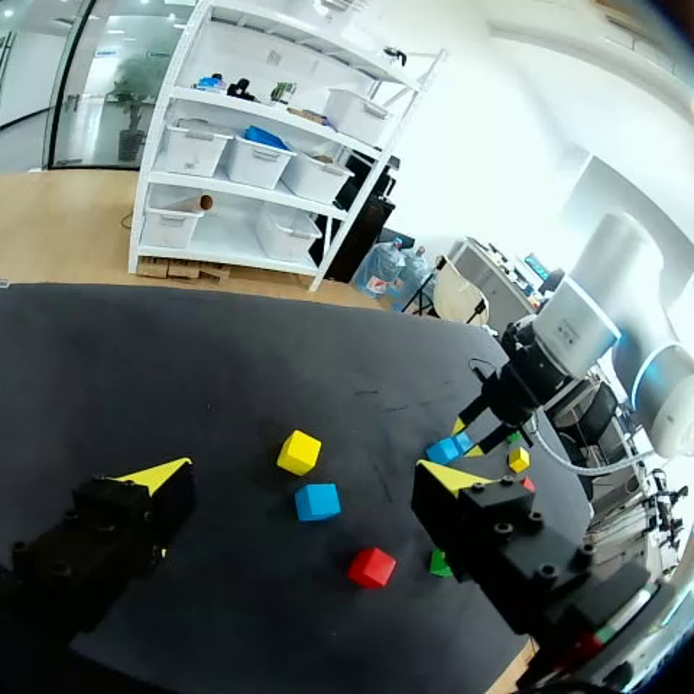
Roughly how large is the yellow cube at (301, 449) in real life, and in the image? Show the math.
Real span ≈ 3.9 cm
Endpoints: (291, 470), (309, 435)
Span in pixels = √((309 - 291)² + (470 - 435)²) = 39 px
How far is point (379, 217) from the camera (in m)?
1.77
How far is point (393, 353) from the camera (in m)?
0.51
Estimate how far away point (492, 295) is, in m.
2.49
